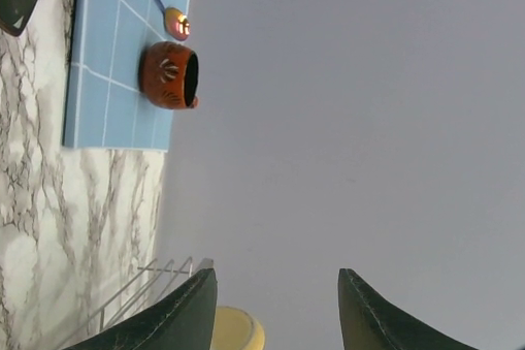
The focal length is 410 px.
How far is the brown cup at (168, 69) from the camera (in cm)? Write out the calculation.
Actual size: about 7.8 cm
Opposite edges: (166, 107), (170, 42)
Size in pixels = sqrt((170 - 166)^2 + (107 - 42)^2) = 65 px
Depth = focal length * actual size / size in pixels = 410 * 7.8 / 65 = 49.2 cm
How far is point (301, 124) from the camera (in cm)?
68.2
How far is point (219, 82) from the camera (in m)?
0.677
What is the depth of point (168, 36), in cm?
56.9
